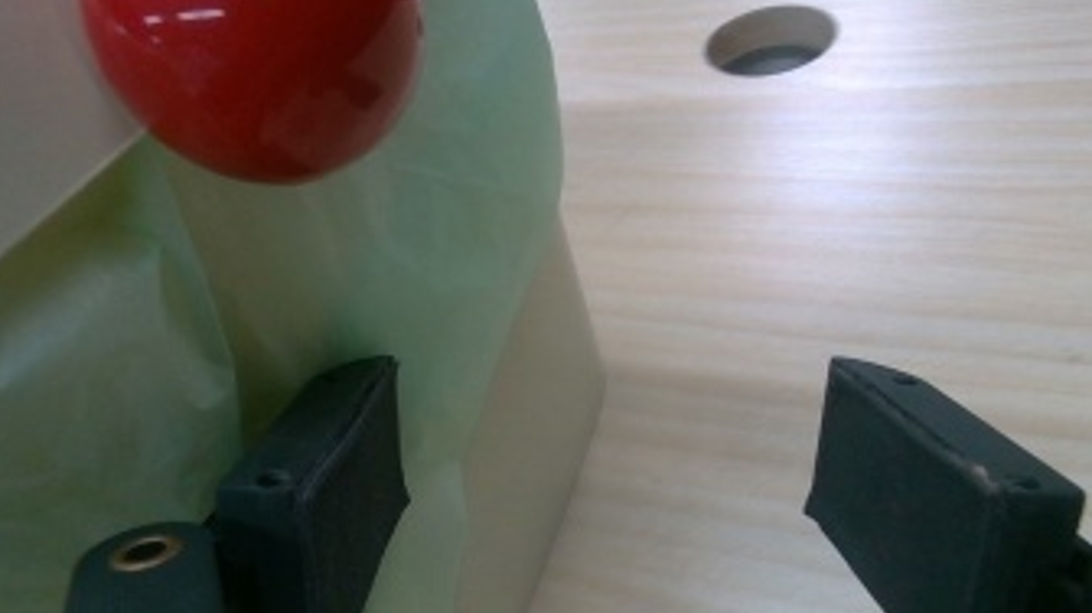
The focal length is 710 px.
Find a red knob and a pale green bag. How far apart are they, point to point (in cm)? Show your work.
Red knob: pixel (259, 53), depth ≈ 6.3 cm
Pale green bag: pixel (57, 412), depth ≈ 6.6 cm
Difference across the image ≈ 3.8 cm
Depth difference = 6.6 - 6.3 = 0.3 cm
Distance = √(difference across the image² + depth difference²) = √(3.8² + 0.3²) = 3.8 cm
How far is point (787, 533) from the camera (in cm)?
16.0
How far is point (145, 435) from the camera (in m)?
0.07
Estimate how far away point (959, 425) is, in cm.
7.9
